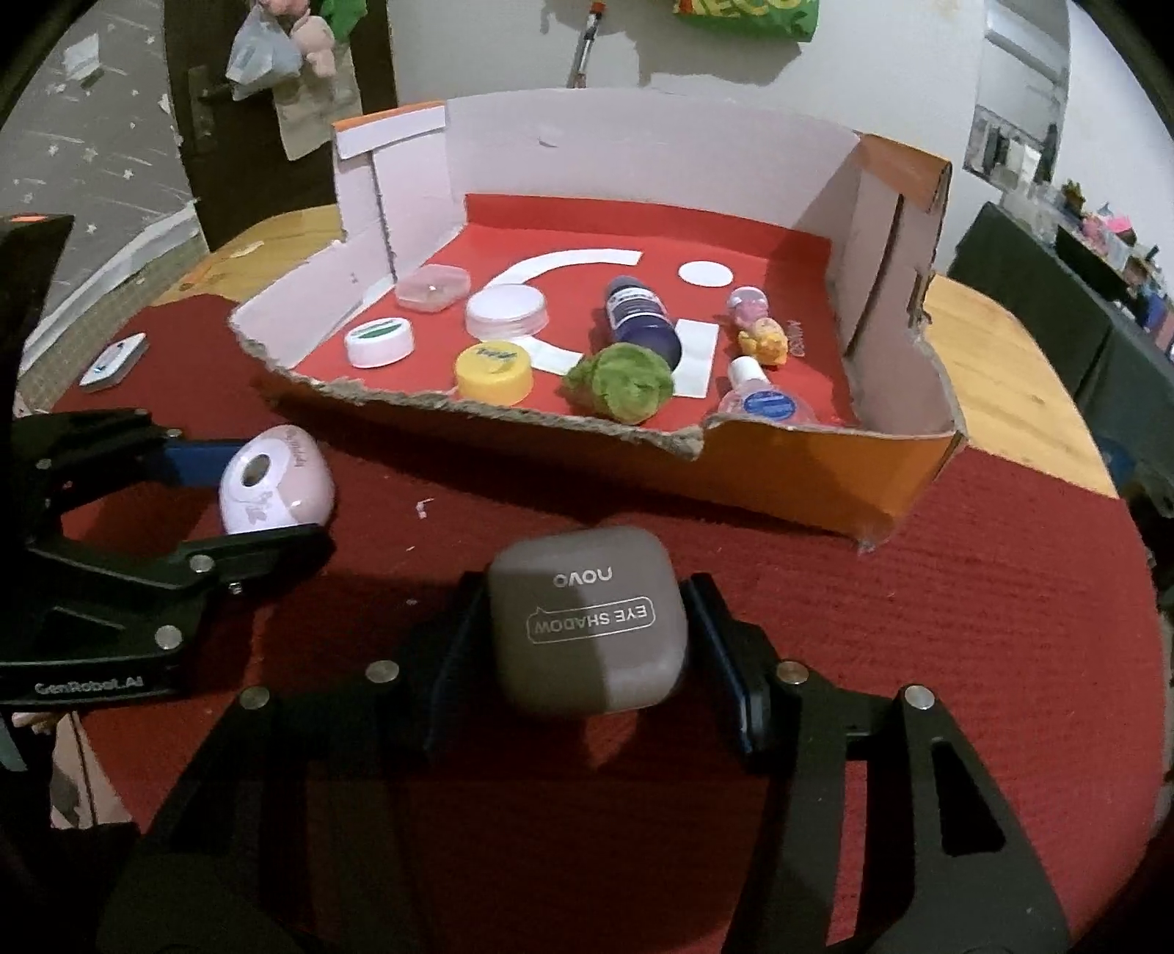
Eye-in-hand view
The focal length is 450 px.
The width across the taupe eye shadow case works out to 4.6 centimetres.
